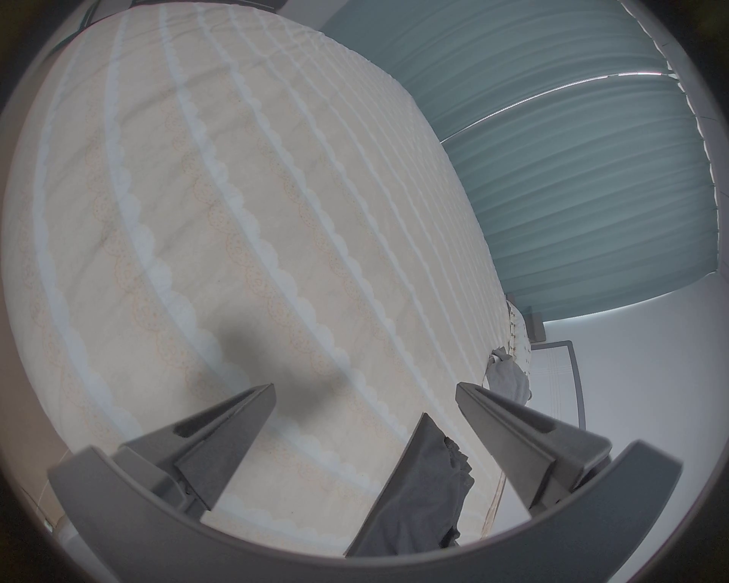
pixel (400,409) camera depth: 222 millimetres.
real distance pixel (366,371) to pixel (339,278): 101 millimetres.
distance from camera to pixel (335,189): 218 millimetres.
pixel (269,271)-to-pixel (339,278) depth gap: 50 millimetres.
